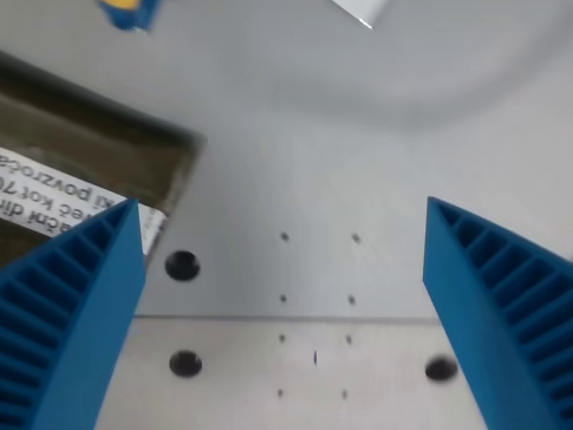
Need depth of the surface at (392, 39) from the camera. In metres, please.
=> around 0.319 m
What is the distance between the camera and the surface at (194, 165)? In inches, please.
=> around 13.5 in
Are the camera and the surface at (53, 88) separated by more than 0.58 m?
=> nope
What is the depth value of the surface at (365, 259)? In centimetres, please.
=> around 36.5 cm
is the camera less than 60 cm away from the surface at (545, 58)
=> yep
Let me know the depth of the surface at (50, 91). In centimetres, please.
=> around 32.6 cm
